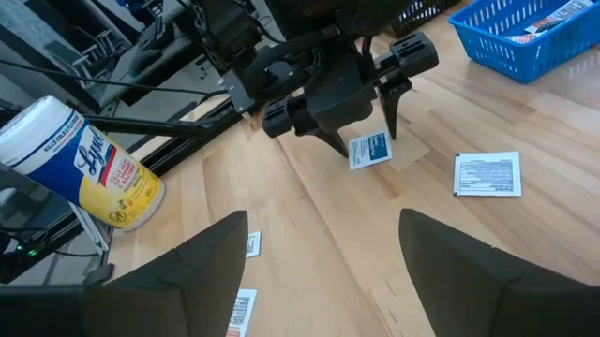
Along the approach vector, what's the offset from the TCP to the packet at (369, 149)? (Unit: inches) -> 9.8
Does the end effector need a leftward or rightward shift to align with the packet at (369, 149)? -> right
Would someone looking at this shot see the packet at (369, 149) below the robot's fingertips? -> no
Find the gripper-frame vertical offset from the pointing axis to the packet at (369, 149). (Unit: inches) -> 1.8 down
